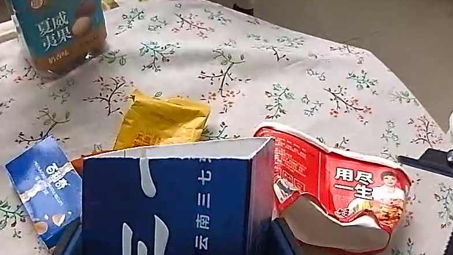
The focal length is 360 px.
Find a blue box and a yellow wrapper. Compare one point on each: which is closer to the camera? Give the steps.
Blue box: at (177, 222), depth ≈ 9.3 cm
Yellow wrapper: at (151, 120), depth ≈ 32.3 cm
Compare the depths: 9.3 < 32.3
Closer to the camera: blue box
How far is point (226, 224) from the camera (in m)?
0.088
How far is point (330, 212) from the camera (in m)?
0.236
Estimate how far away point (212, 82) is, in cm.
37.5
